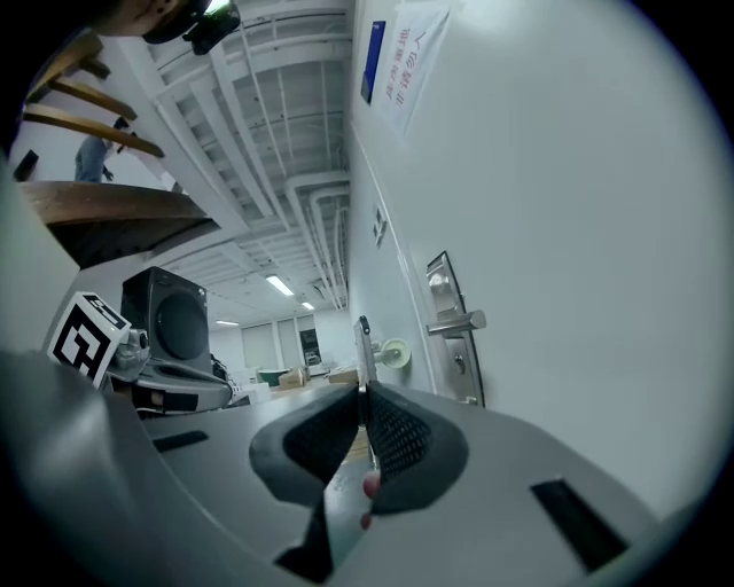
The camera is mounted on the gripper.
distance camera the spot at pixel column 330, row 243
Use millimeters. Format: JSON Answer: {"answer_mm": 2196}
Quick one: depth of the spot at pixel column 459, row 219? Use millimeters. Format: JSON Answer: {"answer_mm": 236}
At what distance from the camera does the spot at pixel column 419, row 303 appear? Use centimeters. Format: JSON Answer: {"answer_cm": 46.3}
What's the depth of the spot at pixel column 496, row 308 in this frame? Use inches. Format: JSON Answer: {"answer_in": 7.9}
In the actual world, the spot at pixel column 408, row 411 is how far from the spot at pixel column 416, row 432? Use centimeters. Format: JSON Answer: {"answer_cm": 1.0}
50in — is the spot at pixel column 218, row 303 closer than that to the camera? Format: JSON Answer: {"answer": false}
